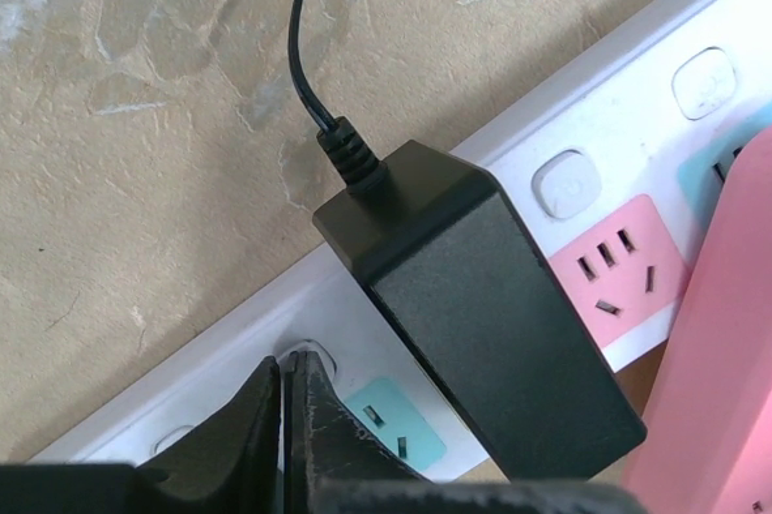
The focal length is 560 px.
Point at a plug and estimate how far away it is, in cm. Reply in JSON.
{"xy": [426, 236], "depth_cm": 9.5}
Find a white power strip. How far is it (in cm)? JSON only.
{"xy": [768, 3], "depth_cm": 13.2}
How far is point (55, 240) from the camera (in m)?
0.165
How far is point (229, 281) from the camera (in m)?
0.174
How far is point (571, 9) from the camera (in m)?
0.158
